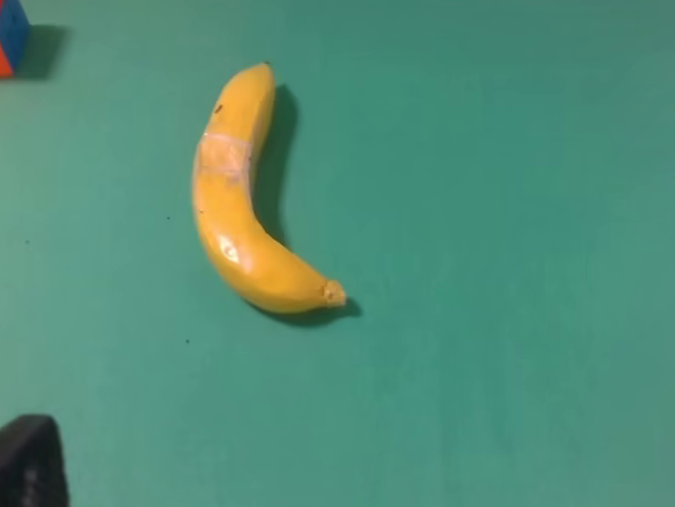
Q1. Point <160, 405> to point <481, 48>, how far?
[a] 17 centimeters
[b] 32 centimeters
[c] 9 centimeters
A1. [b] 32 centimeters

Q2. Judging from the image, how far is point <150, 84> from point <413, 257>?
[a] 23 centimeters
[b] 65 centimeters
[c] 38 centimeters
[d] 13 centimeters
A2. [a] 23 centimeters

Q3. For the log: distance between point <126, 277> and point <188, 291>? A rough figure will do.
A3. 4 centimeters

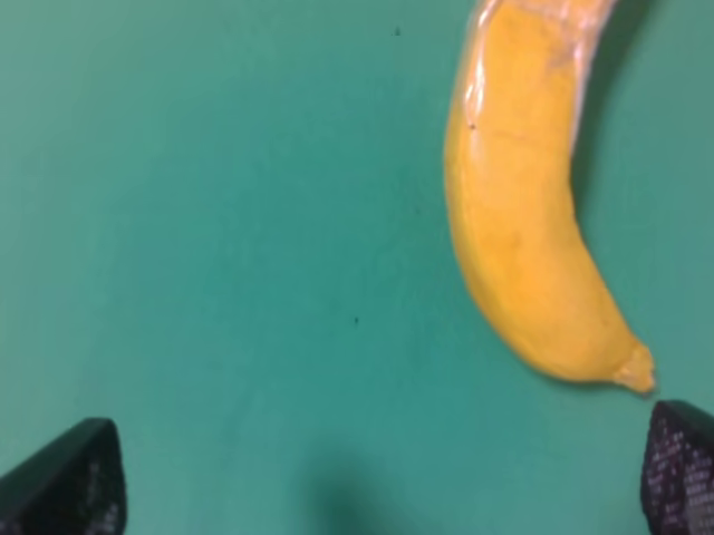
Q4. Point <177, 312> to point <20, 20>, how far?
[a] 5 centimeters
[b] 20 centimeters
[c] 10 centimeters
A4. [c] 10 centimeters

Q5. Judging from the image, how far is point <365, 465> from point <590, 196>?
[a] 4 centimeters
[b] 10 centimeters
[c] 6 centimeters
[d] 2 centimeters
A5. [b] 10 centimeters

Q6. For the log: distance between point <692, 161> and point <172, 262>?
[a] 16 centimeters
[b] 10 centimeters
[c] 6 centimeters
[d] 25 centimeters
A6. [a] 16 centimeters

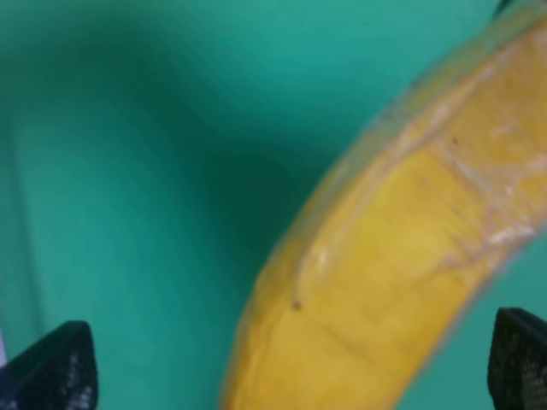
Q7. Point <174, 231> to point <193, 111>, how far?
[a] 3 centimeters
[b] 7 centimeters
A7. [b] 7 centimeters

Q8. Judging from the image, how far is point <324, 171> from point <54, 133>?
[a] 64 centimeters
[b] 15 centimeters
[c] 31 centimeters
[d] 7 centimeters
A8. [b] 15 centimeters

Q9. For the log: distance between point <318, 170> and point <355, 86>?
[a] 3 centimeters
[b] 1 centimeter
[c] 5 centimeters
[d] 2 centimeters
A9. [c] 5 centimeters

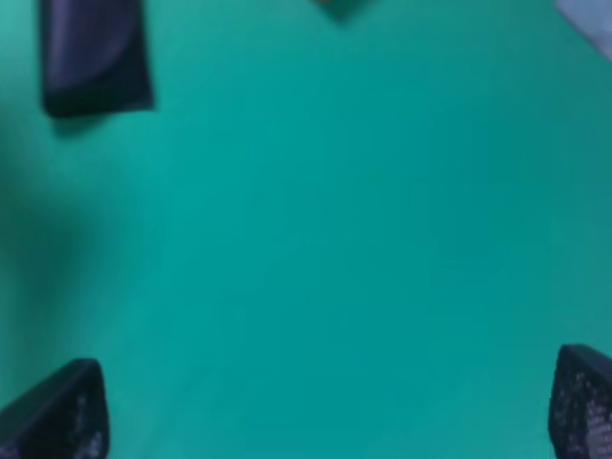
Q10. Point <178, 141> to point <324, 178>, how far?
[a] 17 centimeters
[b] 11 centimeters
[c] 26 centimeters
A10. [b] 11 centimeters

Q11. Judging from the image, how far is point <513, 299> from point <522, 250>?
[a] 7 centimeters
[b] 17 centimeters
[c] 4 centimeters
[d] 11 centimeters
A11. [c] 4 centimeters

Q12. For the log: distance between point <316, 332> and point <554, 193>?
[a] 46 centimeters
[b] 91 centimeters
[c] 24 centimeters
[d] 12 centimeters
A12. [c] 24 centimeters

